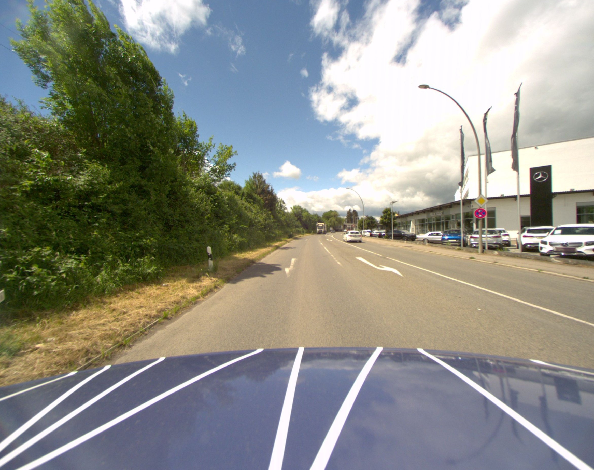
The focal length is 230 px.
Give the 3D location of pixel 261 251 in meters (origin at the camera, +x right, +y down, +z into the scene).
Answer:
(-2.50, 1.16, 16.40)

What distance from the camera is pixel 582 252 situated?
31.0 feet

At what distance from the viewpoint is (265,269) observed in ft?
32.6

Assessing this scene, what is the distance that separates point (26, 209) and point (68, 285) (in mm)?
2300

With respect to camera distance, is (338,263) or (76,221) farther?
(338,263)

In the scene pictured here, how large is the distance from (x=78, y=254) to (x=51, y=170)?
2863mm

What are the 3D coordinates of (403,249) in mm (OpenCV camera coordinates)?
(9080, 1189, 19522)

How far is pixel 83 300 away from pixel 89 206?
3.07 metres

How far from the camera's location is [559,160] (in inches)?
996

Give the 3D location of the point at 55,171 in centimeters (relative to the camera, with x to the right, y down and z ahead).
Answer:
(-711, -187, 696)

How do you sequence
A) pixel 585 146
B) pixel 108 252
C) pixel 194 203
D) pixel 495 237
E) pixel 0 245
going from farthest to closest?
1. pixel 585 146
2. pixel 495 237
3. pixel 194 203
4. pixel 108 252
5. pixel 0 245

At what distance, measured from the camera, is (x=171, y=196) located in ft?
37.8

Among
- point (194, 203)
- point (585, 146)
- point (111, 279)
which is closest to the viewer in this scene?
point (111, 279)

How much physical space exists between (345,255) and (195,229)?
8.98 metres

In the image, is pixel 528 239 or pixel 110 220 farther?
pixel 528 239

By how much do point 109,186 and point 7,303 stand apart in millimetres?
4650

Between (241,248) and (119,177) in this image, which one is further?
(241,248)

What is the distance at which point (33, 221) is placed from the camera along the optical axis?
5.25m

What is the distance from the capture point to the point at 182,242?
942 centimetres

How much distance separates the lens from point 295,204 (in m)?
71.7

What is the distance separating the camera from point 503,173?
27.9 m

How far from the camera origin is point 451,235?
1956cm

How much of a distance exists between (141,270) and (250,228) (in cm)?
1504
